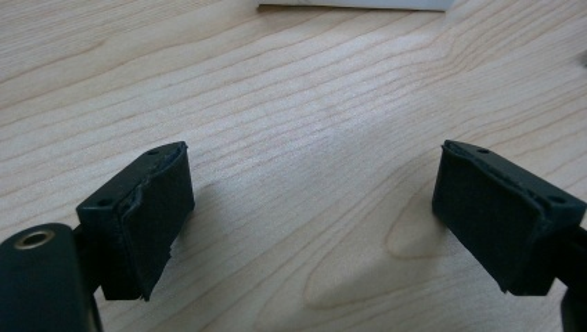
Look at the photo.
Prompt: the depth at the spot at (119, 25)?
Response: 13.2 cm

Prompt: Depth reading at the spot at (562, 129)?
Response: 11.2 cm

Prompt: Report the depth value at the spot at (262, 295).
Response: 8.8 cm

